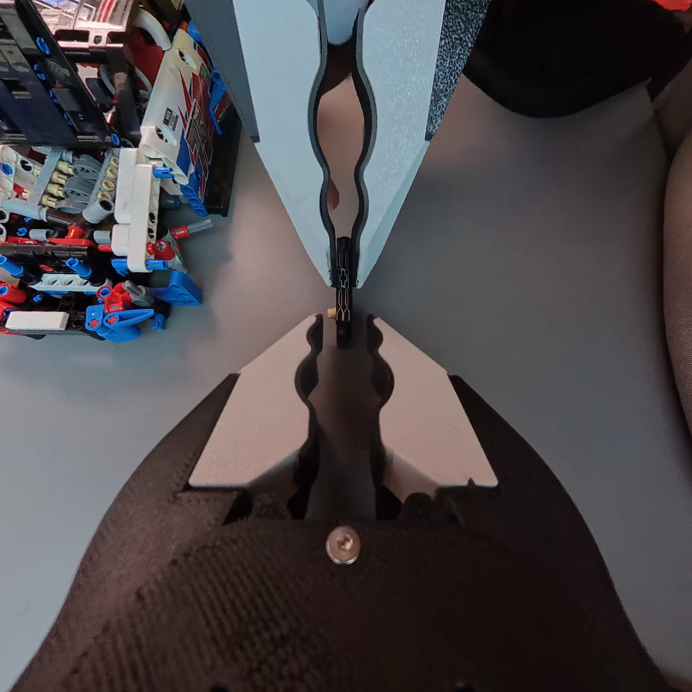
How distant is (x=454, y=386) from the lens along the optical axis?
91 millimetres

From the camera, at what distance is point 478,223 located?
0.625 ft

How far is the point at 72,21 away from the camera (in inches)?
5.38

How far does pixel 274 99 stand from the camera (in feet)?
0.32

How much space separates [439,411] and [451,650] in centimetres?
5.0

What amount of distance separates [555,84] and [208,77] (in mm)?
243

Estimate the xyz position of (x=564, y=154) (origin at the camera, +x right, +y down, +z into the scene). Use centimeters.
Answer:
(16.0, -14.0, 21.2)

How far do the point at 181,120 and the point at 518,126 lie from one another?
0.770ft

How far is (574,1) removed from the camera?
0.777 feet

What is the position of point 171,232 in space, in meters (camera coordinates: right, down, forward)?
(-0.097, -0.063, 0.161)

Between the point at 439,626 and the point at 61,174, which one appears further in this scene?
the point at 61,174

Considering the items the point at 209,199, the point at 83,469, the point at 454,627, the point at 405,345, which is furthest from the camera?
the point at 209,199

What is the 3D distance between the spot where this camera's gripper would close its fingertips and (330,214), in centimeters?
8.2

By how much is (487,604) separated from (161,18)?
0.935 ft

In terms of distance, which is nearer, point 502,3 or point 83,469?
point 83,469

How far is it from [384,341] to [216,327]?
0.10 metres

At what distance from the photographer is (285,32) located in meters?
0.09

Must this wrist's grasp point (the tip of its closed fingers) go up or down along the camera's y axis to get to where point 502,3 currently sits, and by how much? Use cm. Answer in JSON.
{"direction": "up", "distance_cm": 26.6}

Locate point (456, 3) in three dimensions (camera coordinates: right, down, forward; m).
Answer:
(0.034, -0.104, 0.088)

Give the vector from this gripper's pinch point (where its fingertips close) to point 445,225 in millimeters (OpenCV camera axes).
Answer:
(65, -64, 37)

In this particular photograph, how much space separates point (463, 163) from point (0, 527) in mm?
327

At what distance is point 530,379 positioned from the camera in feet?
0.51

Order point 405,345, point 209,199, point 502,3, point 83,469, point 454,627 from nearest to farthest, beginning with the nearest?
point 454,627 → point 405,345 → point 83,469 → point 209,199 → point 502,3

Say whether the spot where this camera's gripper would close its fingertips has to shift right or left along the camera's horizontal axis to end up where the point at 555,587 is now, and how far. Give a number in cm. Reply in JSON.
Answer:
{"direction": "right", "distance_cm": 3.4}

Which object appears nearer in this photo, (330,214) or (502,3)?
(330,214)

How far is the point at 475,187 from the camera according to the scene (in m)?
0.20

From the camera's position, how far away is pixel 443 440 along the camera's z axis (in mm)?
73
